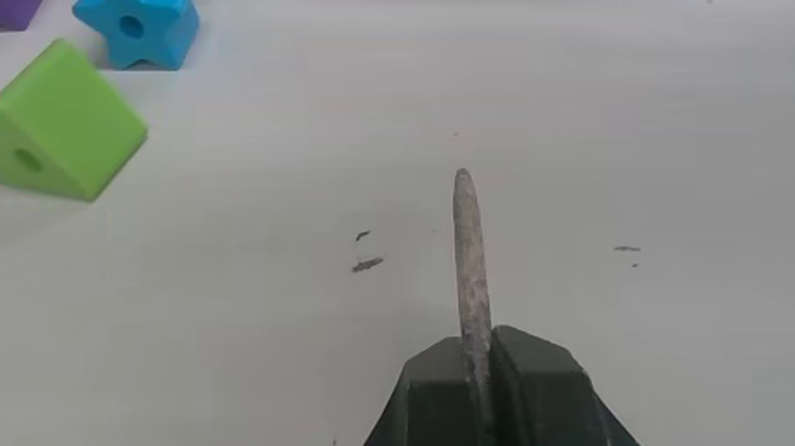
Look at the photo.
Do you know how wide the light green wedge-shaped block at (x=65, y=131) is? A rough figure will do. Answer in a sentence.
A grasp on the light green wedge-shaped block at (x=65, y=131) requires a jaw opening of about 4 centimeters.

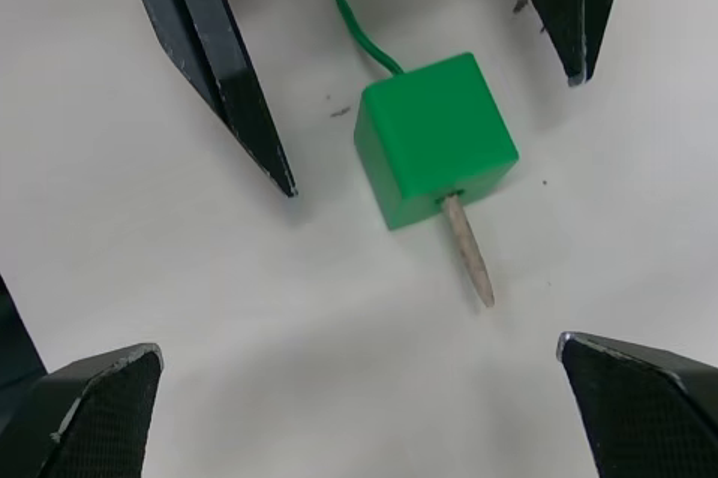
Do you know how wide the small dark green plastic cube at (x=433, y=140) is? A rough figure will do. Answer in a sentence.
A grasp on the small dark green plastic cube at (x=433, y=140) requires a jaw opening of about 3 centimeters.

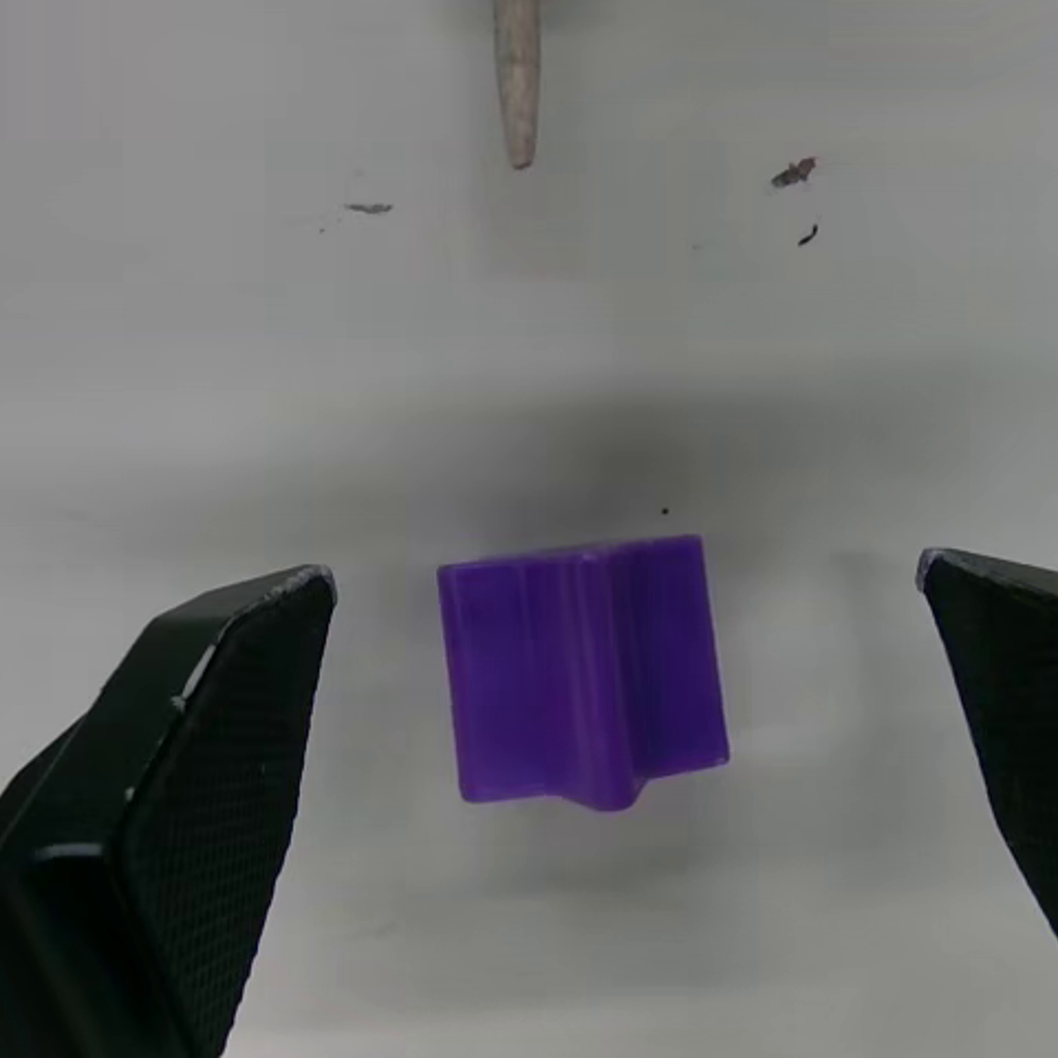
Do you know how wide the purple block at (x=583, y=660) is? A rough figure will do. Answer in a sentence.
A grasp on the purple block at (x=583, y=660) requires a jaw opening of about 3 centimeters.

